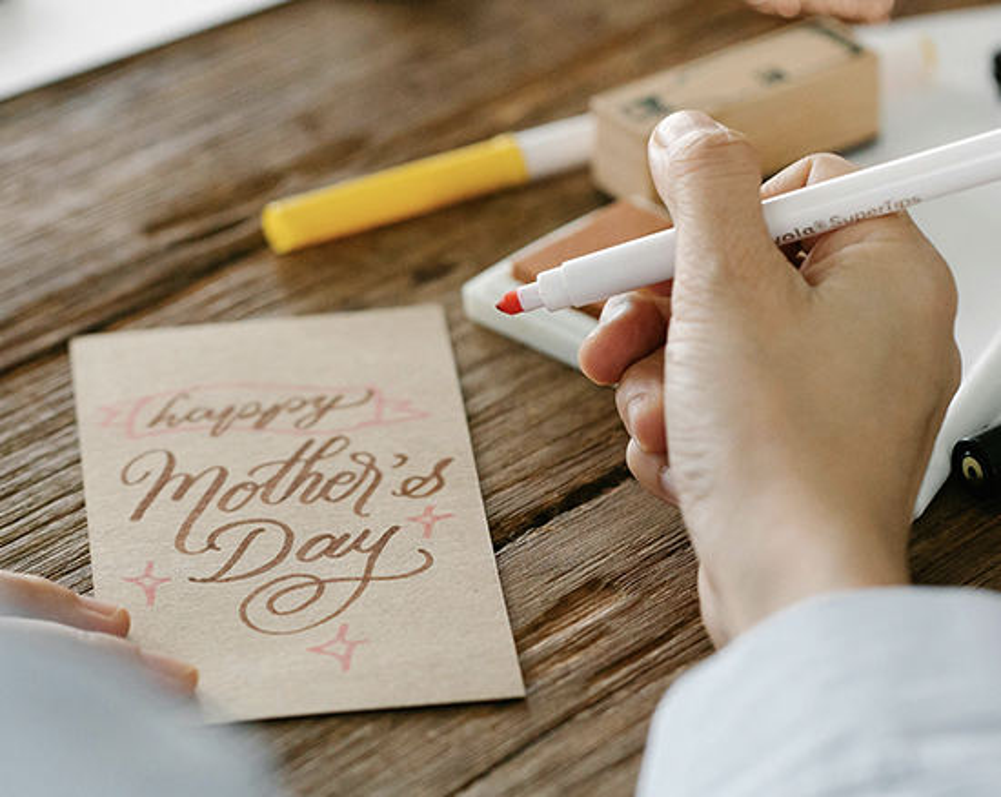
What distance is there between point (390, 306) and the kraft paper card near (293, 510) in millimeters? ~105 mm
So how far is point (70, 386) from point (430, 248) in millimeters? ~130 mm
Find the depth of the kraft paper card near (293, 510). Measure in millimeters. ~428 mm
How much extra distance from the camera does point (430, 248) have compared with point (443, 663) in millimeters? ~154 mm
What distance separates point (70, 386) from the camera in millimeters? ~479 mm
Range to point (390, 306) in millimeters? ~512 mm
